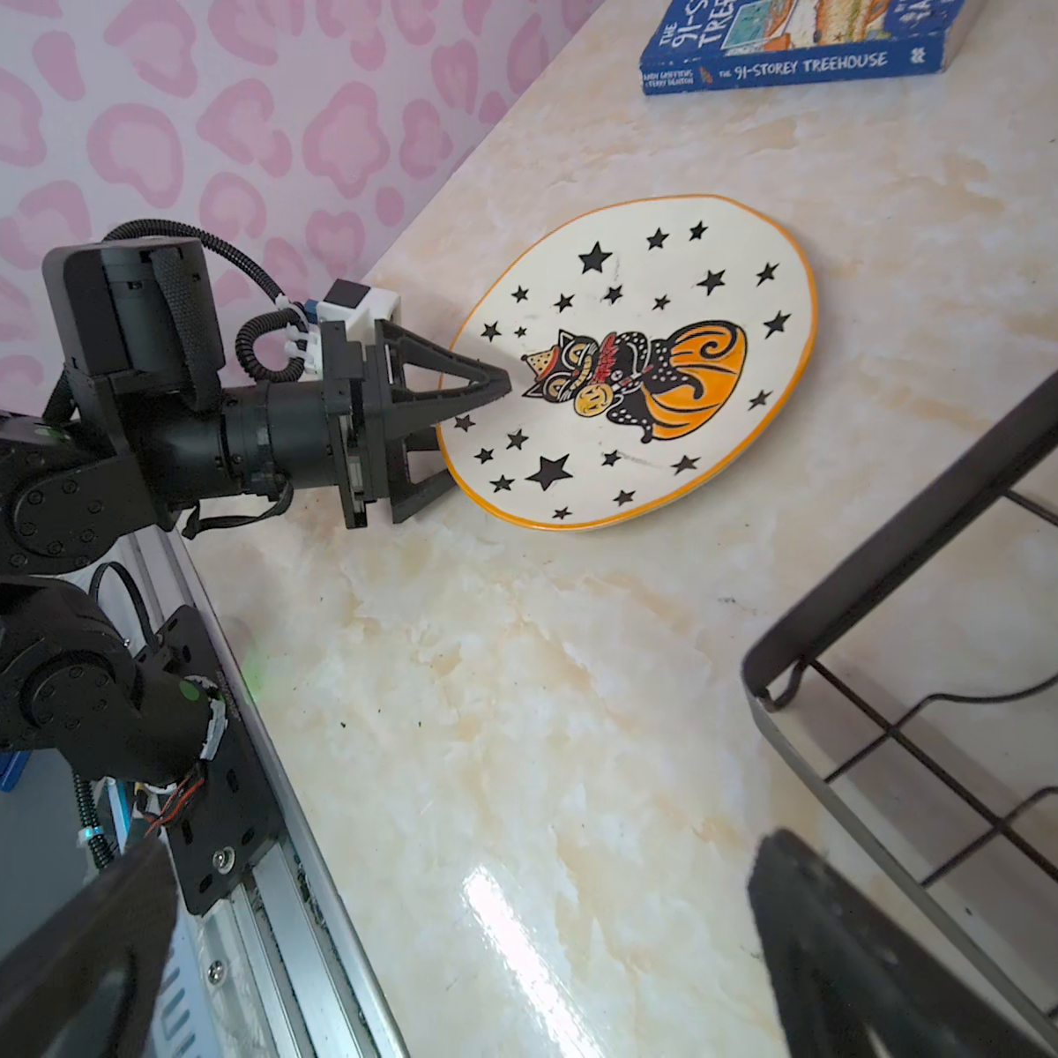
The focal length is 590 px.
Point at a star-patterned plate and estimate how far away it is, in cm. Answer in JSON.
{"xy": [647, 324], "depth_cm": 35.2}
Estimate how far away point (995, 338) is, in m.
0.264
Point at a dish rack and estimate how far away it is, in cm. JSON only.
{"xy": [1029, 692], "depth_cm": 20.9}
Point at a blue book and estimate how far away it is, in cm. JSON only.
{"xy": [723, 41], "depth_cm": 40.7}
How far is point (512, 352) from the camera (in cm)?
39.3
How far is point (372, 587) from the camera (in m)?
0.384
